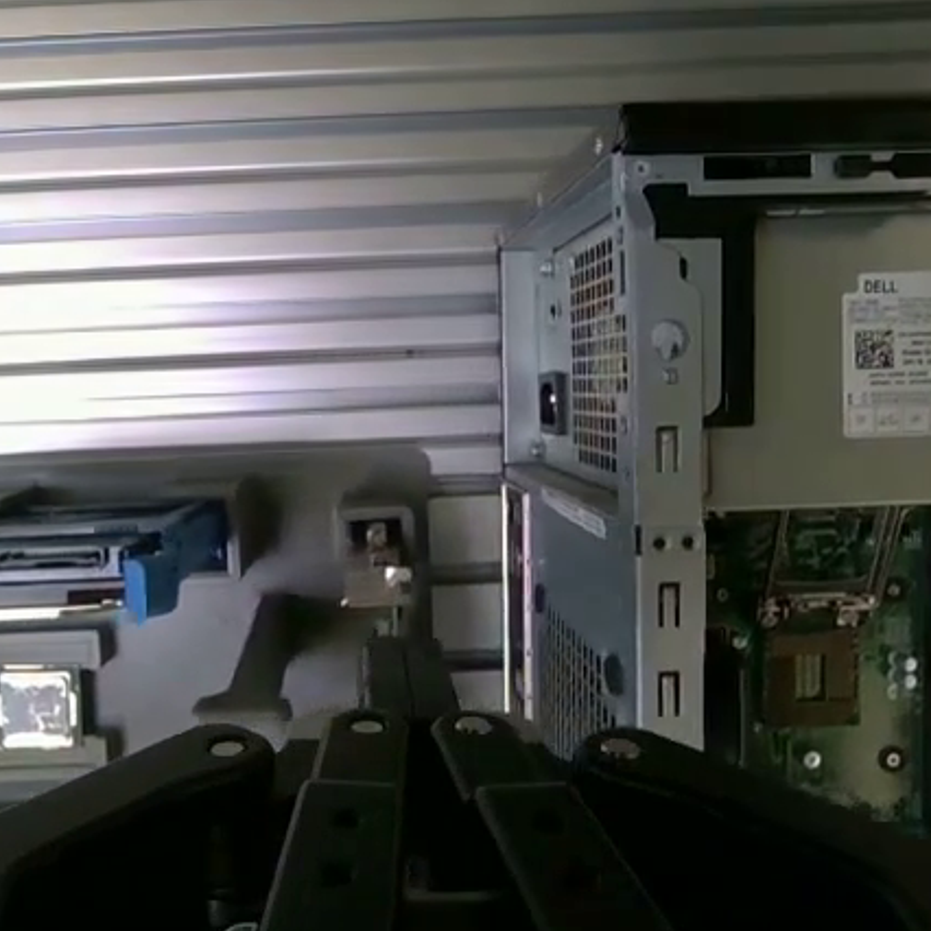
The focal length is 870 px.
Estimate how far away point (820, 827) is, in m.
0.09
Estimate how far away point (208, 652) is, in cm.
37.6
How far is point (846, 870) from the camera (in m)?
0.08
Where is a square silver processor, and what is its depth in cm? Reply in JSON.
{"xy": [36, 698], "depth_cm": 36.6}
